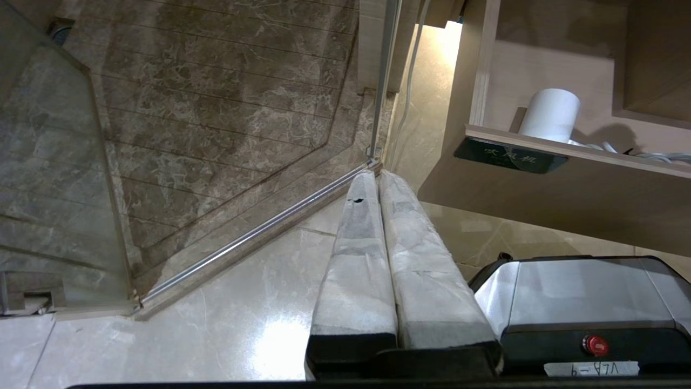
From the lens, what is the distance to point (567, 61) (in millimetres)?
575

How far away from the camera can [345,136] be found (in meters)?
0.845

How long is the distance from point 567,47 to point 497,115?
18.1cm

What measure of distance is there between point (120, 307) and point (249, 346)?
0.836 feet

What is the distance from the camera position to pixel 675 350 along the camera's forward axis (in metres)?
0.479

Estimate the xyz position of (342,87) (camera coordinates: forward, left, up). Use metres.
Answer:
(0.886, 0.008, 0.285)

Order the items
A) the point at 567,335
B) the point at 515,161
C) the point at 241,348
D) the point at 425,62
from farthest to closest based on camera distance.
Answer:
1. the point at 425,62
2. the point at 241,348
3. the point at 567,335
4. the point at 515,161

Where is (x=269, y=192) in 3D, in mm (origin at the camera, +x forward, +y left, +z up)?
(798, 175, 15)

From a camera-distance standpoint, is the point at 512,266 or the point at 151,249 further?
the point at 151,249

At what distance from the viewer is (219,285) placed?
2.463 ft

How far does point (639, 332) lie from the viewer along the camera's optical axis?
0.483m

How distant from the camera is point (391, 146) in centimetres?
83.9

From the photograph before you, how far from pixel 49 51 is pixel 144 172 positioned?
0.291 metres

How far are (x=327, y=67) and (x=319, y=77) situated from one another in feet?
0.120

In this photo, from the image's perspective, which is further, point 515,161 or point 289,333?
point 289,333

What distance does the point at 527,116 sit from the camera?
506 mm

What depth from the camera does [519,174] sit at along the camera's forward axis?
15.15 inches

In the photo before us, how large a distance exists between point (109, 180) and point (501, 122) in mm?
790

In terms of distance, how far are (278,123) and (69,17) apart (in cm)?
68.2

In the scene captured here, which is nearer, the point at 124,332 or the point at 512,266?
the point at 512,266

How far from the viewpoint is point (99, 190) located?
70.5 cm

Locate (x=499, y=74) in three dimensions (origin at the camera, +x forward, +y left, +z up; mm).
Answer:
(571, -253, 206)

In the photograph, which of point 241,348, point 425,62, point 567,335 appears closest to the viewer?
point 567,335
